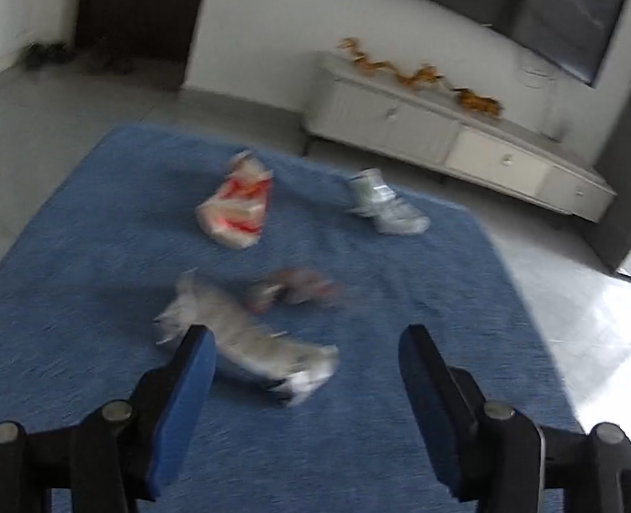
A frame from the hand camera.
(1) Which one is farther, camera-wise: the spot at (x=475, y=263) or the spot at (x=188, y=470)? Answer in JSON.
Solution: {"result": "spot at (x=475, y=263)"}
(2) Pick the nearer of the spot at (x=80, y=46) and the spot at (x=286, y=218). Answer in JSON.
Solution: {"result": "spot at (x=286, y=218)"}
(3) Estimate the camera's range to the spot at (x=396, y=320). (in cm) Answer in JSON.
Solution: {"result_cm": 40.2}
